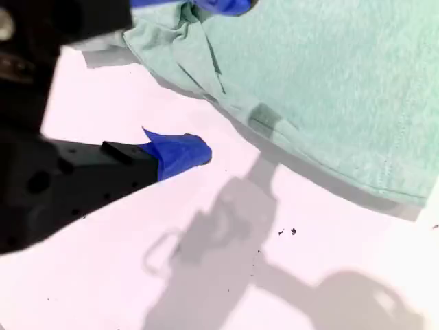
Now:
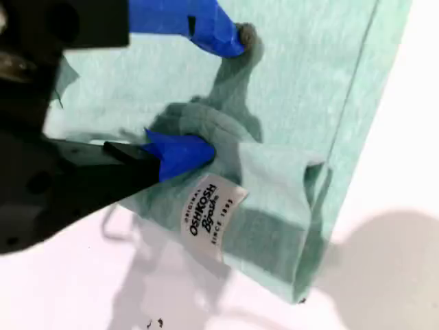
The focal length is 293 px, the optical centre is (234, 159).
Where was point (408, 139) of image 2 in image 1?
out of view
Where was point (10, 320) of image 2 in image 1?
[82, 234]
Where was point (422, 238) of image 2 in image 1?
out of view
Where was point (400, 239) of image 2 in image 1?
out of view
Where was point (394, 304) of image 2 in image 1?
out of view
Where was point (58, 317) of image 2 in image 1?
[151, 234]
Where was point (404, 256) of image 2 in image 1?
out of view
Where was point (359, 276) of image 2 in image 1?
out of view
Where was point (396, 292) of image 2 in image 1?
out of view
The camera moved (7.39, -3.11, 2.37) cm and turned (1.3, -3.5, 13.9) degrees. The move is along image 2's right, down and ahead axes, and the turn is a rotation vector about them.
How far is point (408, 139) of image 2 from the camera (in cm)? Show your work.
In image 1: out of view, so can't triangulate
Depth by eye: about 7.7 cm
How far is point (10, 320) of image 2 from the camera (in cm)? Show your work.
In image 1: (82, 234)
Lens distortion: too large to triangulate
Depth by eye: about 21.5 cm
